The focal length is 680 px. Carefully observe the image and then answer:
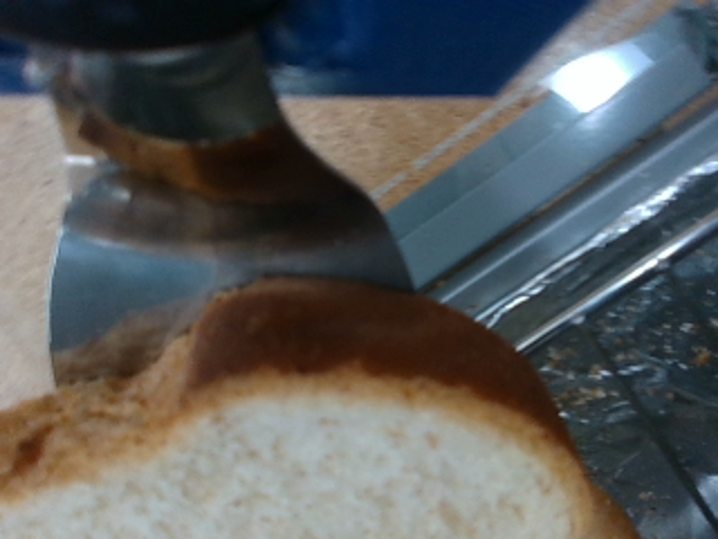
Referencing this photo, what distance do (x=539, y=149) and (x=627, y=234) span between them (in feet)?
0.105

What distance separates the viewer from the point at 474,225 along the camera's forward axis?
18.2cm

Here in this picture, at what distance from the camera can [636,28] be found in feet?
0.592

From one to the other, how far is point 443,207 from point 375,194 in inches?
2.75

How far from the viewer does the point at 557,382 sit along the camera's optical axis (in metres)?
0.193

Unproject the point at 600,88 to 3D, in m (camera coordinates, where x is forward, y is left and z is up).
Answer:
(0.180, -0.060, 0.046)

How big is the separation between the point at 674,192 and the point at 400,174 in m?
0.104

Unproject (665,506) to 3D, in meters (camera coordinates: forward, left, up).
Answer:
(0.201, -0.086, -0.070)

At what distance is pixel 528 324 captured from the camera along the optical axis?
17.5cm

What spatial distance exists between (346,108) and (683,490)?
6.40 inches

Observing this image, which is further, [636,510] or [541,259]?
[636,510]

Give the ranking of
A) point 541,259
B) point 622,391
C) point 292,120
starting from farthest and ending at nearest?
point 292,120, point 622,391, point 541,259

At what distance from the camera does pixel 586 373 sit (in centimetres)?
19.2

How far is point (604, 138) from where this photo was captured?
0.179 m

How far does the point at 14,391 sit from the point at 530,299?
0.200 meters

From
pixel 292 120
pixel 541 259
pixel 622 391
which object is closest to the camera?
pixel 541 259

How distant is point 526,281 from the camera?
17.0cm

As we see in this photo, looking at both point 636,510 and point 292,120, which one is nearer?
point 636,510

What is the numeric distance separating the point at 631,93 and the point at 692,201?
1.27 inches

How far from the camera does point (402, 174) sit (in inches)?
9.84

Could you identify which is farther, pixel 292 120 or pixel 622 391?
pixel 292 120

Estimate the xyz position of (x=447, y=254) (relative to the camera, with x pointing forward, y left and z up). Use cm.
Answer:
(18.3, -2.1, 0.3)

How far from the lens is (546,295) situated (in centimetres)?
17.2
